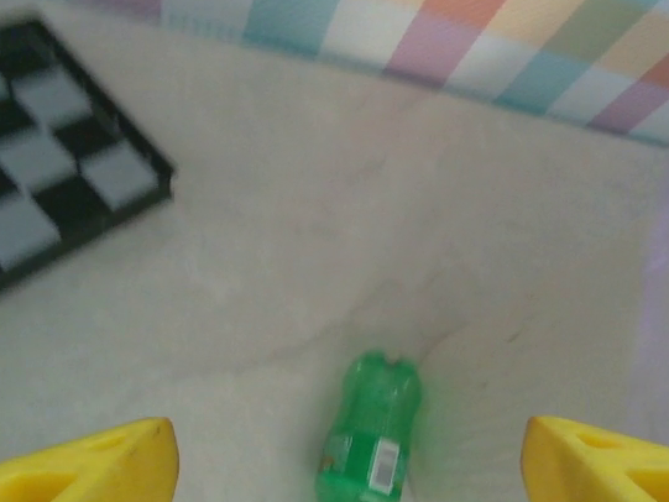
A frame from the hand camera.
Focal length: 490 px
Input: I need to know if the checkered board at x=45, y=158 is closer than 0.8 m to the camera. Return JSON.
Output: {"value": true}
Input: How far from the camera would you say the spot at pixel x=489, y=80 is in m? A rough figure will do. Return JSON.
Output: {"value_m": 0.64}
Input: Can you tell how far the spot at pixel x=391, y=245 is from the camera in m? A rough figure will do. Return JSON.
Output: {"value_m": 0.49}
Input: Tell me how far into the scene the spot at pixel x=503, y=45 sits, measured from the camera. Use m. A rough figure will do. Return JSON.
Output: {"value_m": 0.59}
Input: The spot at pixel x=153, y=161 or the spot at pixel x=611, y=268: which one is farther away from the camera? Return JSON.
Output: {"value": "spot at pixel x=153, y=161"}
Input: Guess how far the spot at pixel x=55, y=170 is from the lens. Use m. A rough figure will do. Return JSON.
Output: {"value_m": 0.35}
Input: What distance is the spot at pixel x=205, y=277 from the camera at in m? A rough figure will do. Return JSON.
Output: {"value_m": 0.40}
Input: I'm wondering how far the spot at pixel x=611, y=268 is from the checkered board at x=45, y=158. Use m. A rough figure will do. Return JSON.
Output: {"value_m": 0.37}
